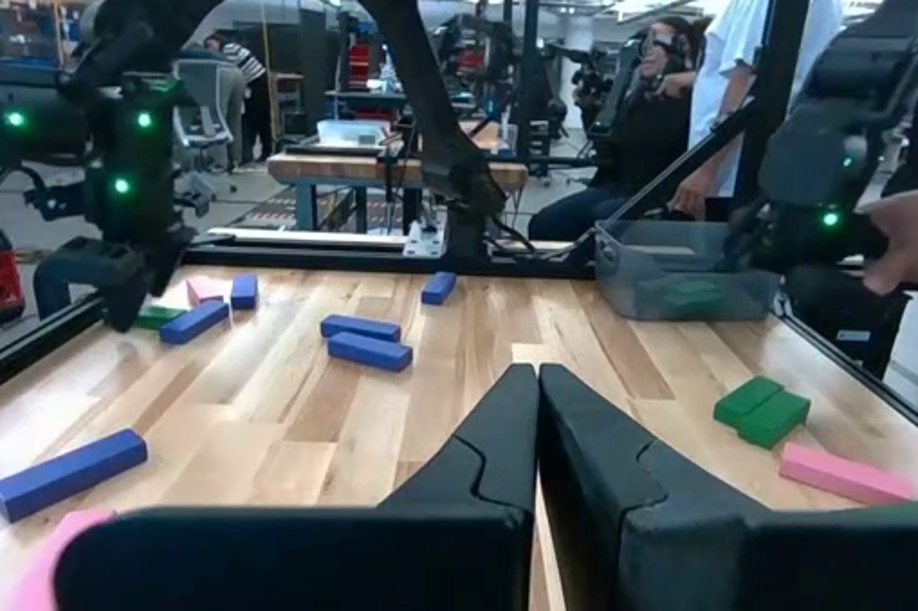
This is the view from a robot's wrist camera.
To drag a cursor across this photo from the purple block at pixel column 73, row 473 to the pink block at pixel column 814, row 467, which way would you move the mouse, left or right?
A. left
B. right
B
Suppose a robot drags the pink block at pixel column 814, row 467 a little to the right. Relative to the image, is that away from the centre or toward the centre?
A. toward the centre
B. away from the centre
B
